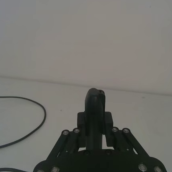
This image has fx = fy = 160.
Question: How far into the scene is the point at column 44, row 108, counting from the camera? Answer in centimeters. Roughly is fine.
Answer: Approximately 44 centimeters

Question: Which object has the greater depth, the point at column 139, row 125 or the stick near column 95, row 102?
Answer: The point at column 139, row 125

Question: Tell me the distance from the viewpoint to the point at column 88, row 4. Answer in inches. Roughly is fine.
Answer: Approximately 18 inches

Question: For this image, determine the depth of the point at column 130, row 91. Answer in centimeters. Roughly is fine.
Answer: Approximately 55 centimeters

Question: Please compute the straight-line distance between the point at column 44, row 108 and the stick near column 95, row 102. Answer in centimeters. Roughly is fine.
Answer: Approximately 32 centimeters

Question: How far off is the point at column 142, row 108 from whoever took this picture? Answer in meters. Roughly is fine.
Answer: Approximately 0.46 meters

